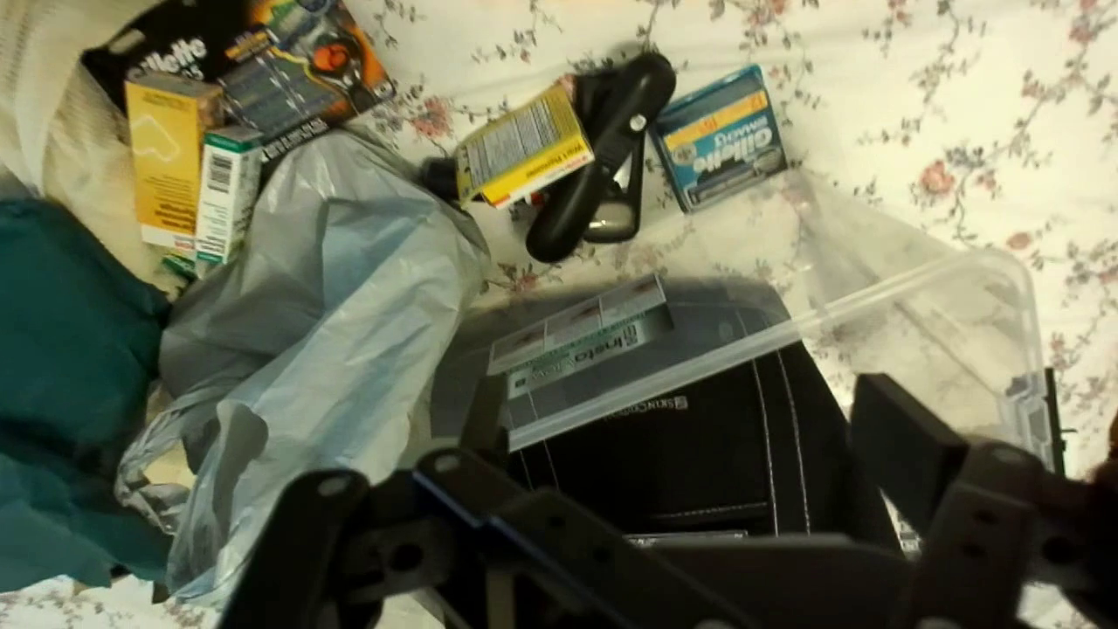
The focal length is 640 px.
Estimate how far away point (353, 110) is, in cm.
50.4
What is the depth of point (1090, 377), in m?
0.693
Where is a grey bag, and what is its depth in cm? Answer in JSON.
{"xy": [335, 237], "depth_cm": 48.7}
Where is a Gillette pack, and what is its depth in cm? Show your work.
Position in the image: (716, 134)
Edge pixels: (664, 164), (774, 115)
Span in pixels = √((774 − 664)² + (164 − 115)²) = 120 px
Real span ≈ 9.3 cm
Depth = focal length × real span / span in pixels = 640 × 9.3 / 120 = 49.6 cm
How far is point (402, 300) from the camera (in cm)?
45.1
